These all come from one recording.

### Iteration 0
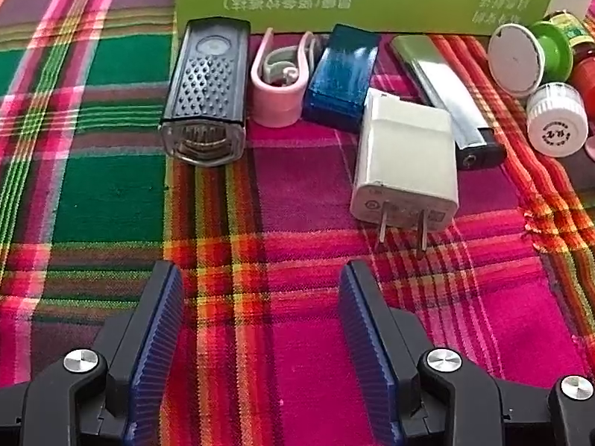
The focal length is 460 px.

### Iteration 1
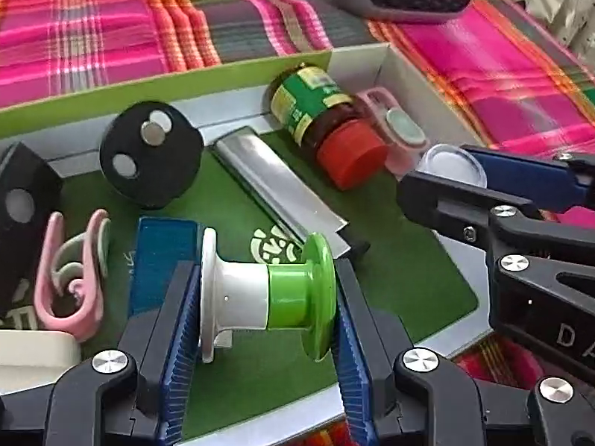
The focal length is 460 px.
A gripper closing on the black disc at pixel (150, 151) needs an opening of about 41 mm.
